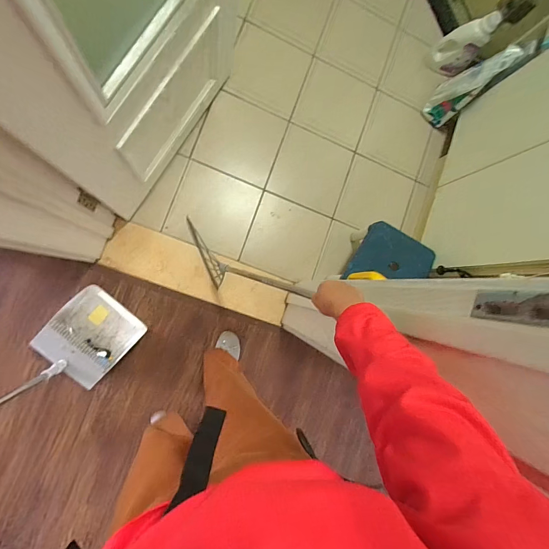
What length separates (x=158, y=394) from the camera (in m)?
1.131

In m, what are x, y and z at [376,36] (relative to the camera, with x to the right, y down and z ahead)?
(0.431, -1.006, 1.357)

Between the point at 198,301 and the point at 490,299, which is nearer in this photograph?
the point at 490,299

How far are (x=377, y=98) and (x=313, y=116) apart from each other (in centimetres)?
28.8

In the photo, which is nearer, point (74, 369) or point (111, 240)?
point (74, 369)

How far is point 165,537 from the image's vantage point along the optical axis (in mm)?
236

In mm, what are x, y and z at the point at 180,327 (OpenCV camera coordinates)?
(-339, 189, 1155)

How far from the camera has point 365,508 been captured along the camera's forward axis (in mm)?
217

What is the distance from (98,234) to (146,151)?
31.6cm

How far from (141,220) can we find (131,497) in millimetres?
864

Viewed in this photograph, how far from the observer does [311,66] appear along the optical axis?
1301 millimetres

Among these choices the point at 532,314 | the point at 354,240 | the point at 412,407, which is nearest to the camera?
the point at 412,407

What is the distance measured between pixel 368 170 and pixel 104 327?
1.153 meters

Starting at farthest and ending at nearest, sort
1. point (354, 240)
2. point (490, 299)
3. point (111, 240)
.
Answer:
point (354, 240)
point (111, 240)
point (490, 299)

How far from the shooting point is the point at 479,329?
378 millimetres

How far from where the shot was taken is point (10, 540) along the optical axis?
1045 mm

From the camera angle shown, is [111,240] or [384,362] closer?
[384,362]

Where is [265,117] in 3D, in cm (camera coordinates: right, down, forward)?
(-3.6, -61.1, 125.0)

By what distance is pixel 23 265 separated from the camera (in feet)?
3.525

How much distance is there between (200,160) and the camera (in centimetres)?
118.9

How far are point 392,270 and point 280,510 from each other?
0.975m

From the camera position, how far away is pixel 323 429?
1.174 m

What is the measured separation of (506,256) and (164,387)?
3.834 ft
